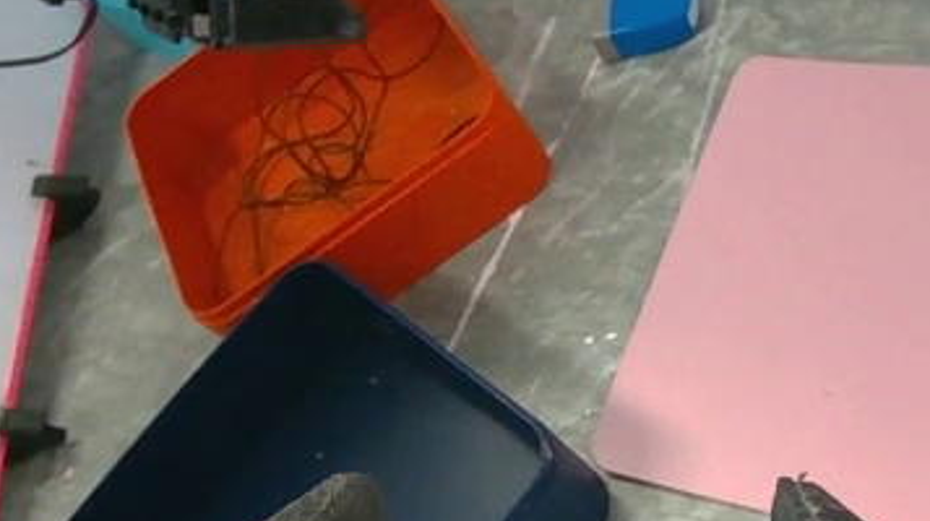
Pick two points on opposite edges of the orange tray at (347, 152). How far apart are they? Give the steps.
True size ≈ 19.9 cm
Opposite edges: (169, 259), (475, 46)
Size in pixels = √((475 − 169)² + (259 − 46)²) = 373 px
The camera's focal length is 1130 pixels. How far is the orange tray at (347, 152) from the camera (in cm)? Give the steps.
Depth = focal length × true size ÷ size in pixels = 1130 × 19.9 ÷ 373 = 60.3 cm
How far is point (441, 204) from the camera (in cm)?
53.8
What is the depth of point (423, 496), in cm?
50.6
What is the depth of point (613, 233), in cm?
53.4
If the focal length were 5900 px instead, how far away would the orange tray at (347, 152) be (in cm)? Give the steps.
Depth = focal length × true size ÷ size in pixels = 5900 × 19.9 ÷ 373 = 314.8 cm
